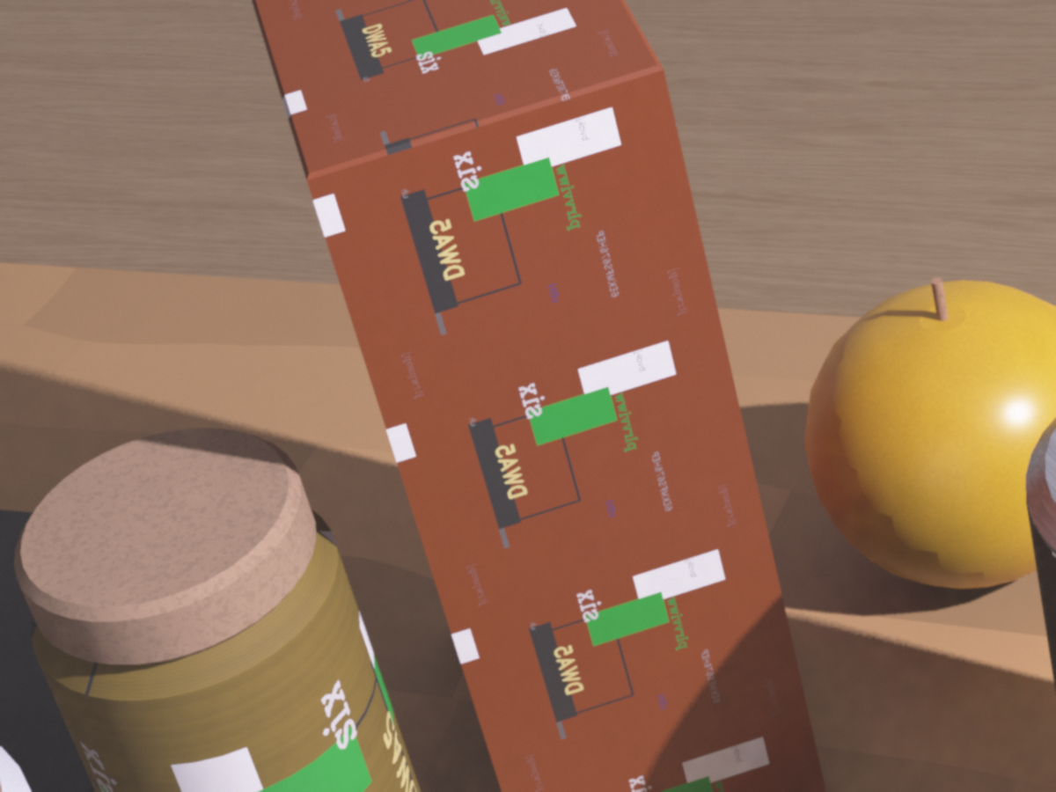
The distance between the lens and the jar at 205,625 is 20.8 in.
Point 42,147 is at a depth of 113.9 in.
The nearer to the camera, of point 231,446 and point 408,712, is point 231,446.
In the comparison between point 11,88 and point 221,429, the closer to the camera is point 221,429.
